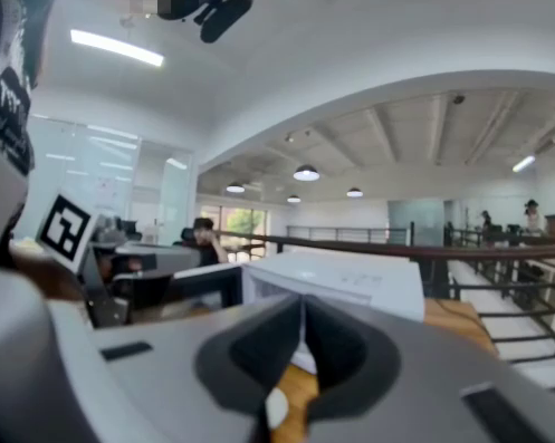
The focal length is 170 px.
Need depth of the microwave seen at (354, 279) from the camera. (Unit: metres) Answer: 0.321 m.
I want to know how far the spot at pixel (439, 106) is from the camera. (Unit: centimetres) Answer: 176.6 cm.
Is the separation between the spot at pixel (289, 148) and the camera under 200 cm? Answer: No.
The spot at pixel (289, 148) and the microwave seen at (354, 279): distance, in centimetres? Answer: 472.2 cm.
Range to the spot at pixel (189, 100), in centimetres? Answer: 268.6 cm.
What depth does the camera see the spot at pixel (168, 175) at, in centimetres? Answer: 293.5 cm.
